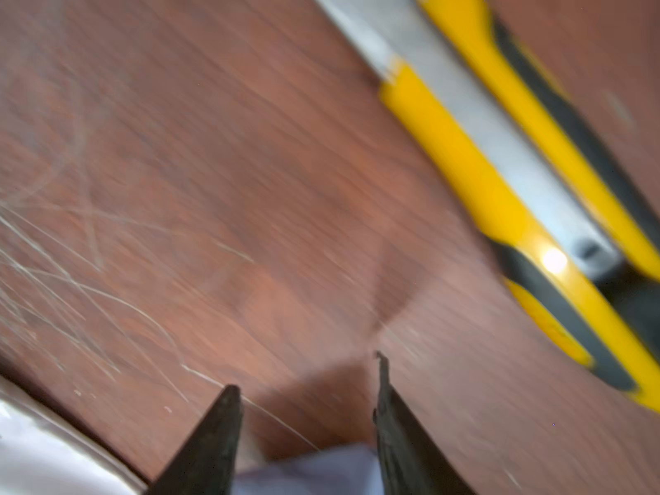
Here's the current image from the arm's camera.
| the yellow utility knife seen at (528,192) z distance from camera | 3.0 inches |
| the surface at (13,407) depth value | 5.3 inches |
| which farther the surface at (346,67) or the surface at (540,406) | the surface at (540,406) |
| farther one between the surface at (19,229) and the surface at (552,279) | the surface at (19,229) |
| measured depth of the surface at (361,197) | 3.8 inches |
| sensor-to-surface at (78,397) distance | 5.7 inches |
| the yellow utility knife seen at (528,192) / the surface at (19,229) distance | 7.8 inches |
